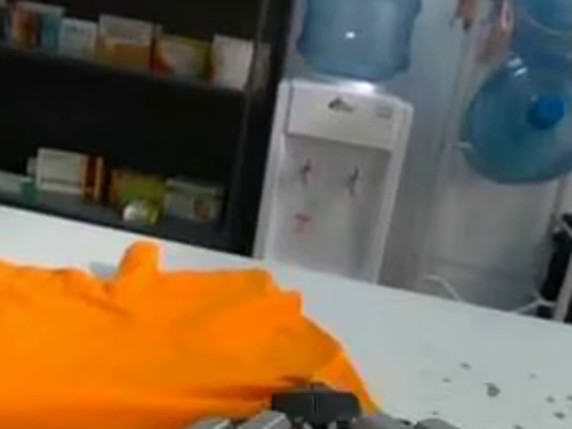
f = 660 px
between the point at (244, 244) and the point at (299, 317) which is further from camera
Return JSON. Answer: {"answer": "point at (244, 244)"}
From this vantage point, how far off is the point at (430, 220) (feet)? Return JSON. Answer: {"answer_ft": 6.1}
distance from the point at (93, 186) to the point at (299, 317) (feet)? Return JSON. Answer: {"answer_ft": 5.1}
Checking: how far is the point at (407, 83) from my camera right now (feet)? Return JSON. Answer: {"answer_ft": 5.9}
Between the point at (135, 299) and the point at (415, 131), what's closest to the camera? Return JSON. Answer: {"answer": "point at (135, 299)"}
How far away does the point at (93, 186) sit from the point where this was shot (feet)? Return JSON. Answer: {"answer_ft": 6.1}
